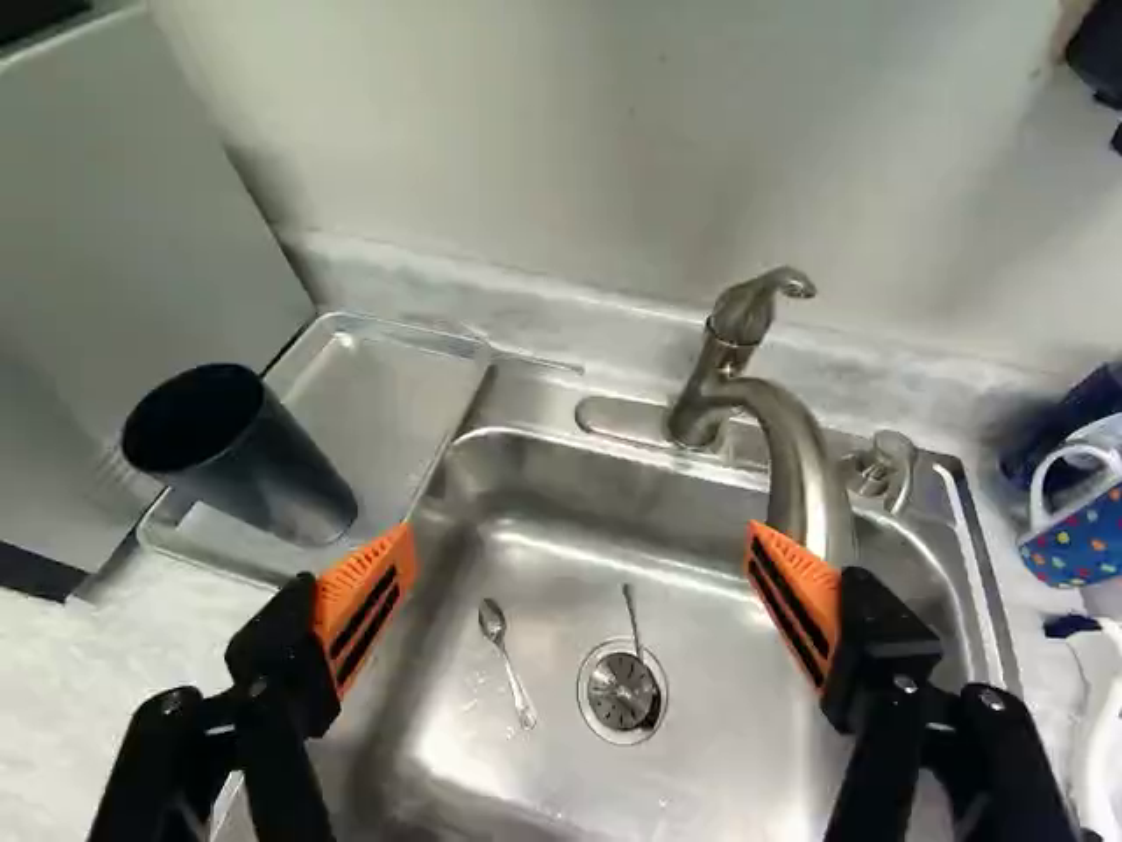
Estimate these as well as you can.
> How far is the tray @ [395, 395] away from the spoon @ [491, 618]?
12.3 in
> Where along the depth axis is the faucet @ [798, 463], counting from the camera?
9.0 in
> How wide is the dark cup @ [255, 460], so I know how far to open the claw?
3.6 in
